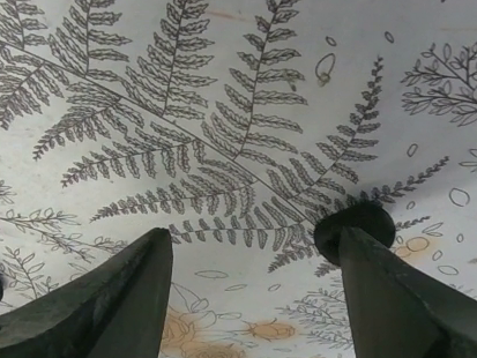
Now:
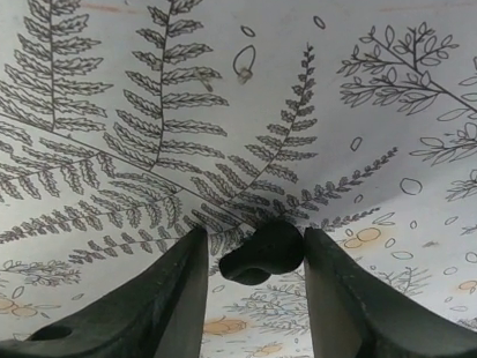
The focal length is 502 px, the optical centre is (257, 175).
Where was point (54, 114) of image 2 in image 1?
[166, 102]
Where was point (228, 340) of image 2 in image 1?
[275, 346]
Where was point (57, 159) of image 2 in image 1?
[160, 143]
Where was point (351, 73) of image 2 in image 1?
[412, 83]
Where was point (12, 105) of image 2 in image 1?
[135, 91]
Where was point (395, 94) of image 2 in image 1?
[449, 105]
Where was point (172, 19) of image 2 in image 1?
[273, 27]
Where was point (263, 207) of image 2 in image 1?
[325, 205]
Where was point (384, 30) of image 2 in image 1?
[442, 47]
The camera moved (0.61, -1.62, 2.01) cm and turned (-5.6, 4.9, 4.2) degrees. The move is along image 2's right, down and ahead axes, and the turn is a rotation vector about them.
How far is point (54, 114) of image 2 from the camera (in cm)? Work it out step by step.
In image 1: (166, 102)
Lens distortion: small
With the camera's turn undone = (166, 102) rotated by (5.6, -4.9, -4.2) degrees = (111, 58)
Disparity in x = 111 - 54 = 57 px
Pixels from centre = 111 - 257 = -146 px
Depth = (focal length · move right - pixels from centre · move ahead) / disparity = (502 · 0.61 - (-146) · 2.01) / 57 = (306.22 - (-293.46)) / 57 = 599.68 / 57 = 10.5 cm
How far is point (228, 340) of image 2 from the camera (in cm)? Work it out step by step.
In image 1: (275, 346)
Lens distortion: small
With the camera's turn undone = (275, 346) rotated by (5.6, -4.9, -4.2) degrees = (243, 293)
Disparity in y = 293 - 340 = -47 px
Pixels from centre = 293 - 175 = 118 px
Depth = (focal length · move down - pixels from centre · move ahead) / disparity = (502 · (-1.62) - 118 · 2.01) / (-47) = (-813.24 - 237.18) / (-47) = -1050.42 / (-47) = 22.3 cm
